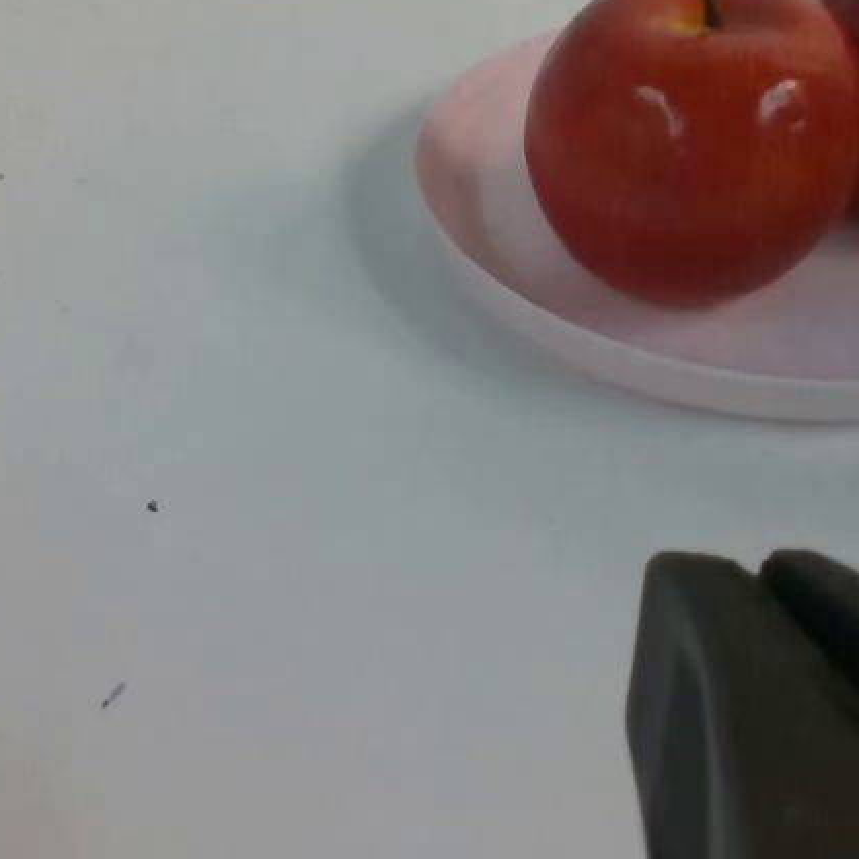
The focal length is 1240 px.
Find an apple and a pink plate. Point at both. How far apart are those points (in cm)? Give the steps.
Apple: at (701, 107), depth: about 28.1 cm
Pink plate: at (829, 344), depth: about 31.8 cm
Offset across the image: about 6.8 cm
Depth offset = 31.8 - 28.1 = 3.7 cm
Straight-line distance = sqrt(offset across the image^2 + depth offset^2) = sqrt(6.8^2 + 3.7^2) = 7.7 cm
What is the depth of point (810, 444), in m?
0.29
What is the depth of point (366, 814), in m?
0.23
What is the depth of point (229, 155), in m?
0.40
